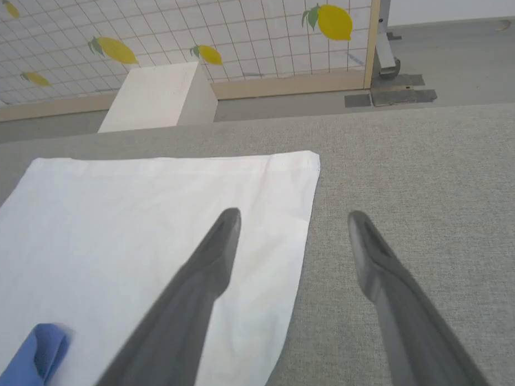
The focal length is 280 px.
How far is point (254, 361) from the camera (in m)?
0.181
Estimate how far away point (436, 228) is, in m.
0.211
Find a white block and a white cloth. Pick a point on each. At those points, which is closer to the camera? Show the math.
White block: pixel (157, 96), depth ~ 72.3 cm
White cloth: pixel (124, 227), depth ~ 25.3 cm
Comparison: 25.3 < 72.3
Closer to the camera: white cloth
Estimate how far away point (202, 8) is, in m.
0.645
